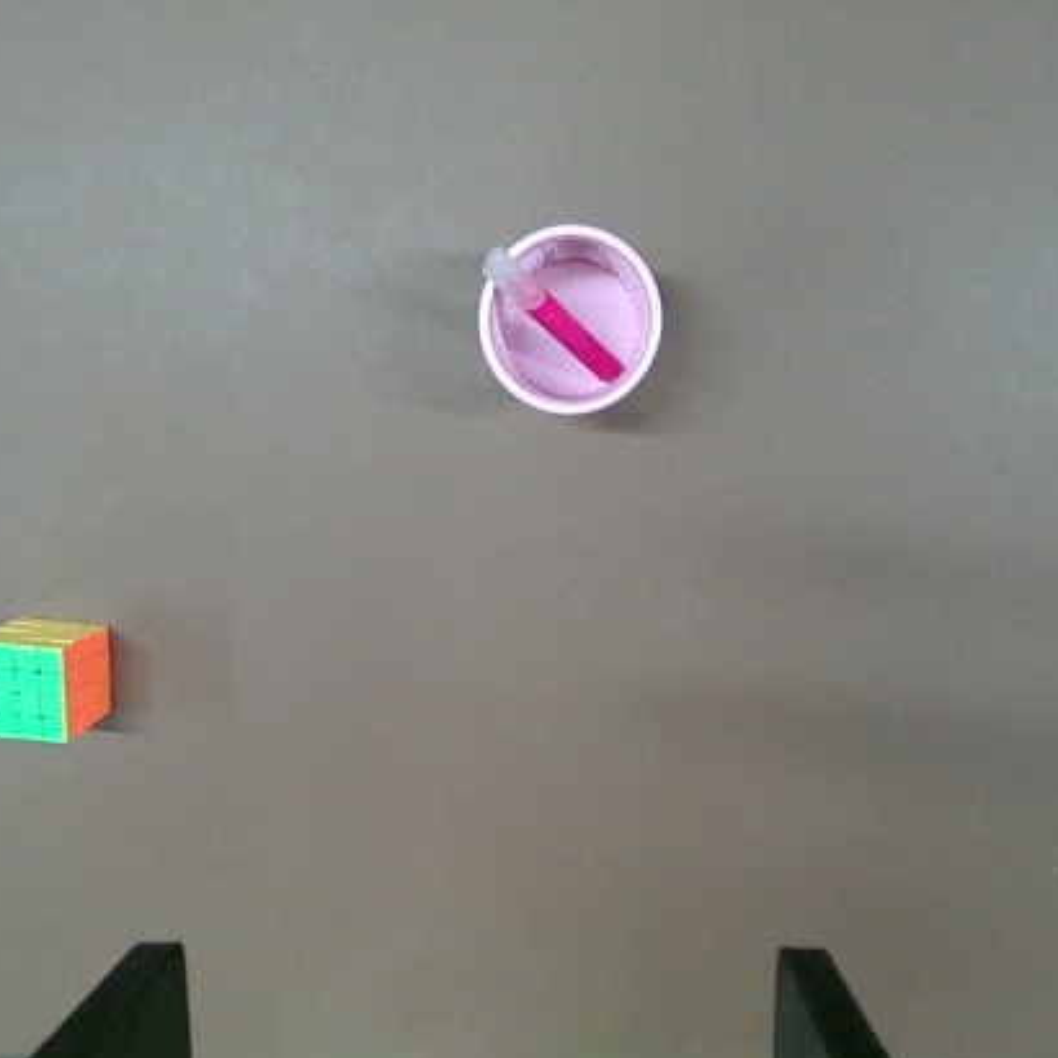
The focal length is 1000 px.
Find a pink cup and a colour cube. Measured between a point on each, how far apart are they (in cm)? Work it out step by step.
Pink cup: pixel (597, 277), depth ≈ 54.8 cm
Colour cube: pixel (39, 672), depth ≈ 58.5 cm
Gap in the image plane ≈ 39.2 cm
Depth gap = 58.5 - 54.8 = 3.7 cm
Distance = sqrt(gap in the image plane^2 + depth gap^2) = sqrt(39.2^2 + 3.7^2) = 39.4 cm
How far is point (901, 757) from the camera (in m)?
0.631
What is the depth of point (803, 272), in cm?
56.1
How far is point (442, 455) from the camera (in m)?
0.597
